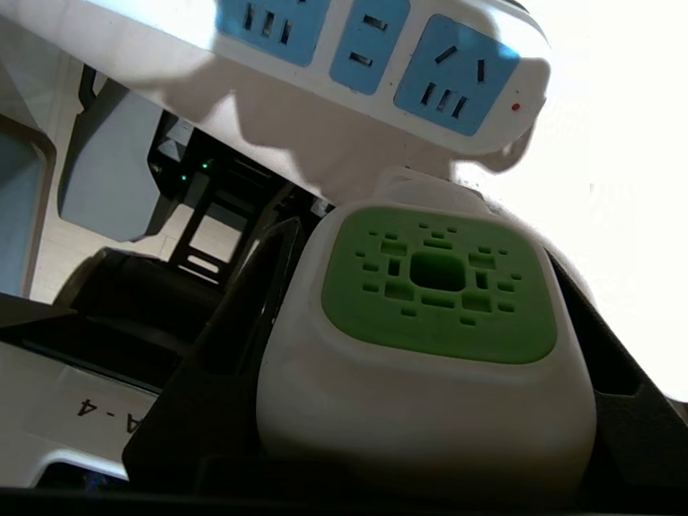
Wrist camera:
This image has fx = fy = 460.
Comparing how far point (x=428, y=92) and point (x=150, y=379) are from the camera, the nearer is point (x=428, y=92).
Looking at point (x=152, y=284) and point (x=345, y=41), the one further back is point (x=152, y=284).
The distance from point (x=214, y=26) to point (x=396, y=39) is 7 cm.
